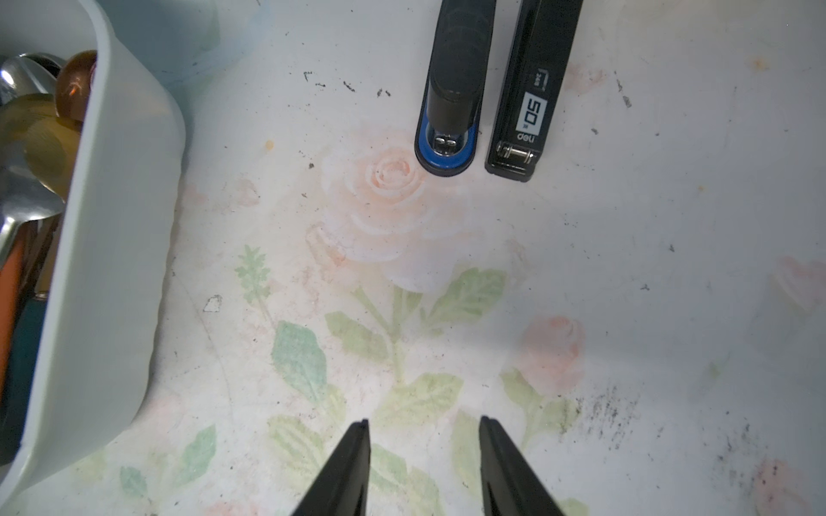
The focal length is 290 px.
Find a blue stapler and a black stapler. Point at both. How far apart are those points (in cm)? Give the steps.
Blue stapler: pixel (451, 112), depth: about 15.1 cm
Black stapler: pixel (528, 102), depth: about 16.6 cm
Offset in the image plane: about 4.8 cm
Depth offset = 16.6 - 15.1 = 1.5 cm
Distance = sqrt(offset in the image plane^2 + depth offset^2) = sqrt(4.8^2 + 1.5^2) = 5.0 cm
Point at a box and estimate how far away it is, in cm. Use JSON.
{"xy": [90, 268], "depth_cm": 13.4}
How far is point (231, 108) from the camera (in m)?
0.20
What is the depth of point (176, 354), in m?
0.18
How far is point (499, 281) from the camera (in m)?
0.19
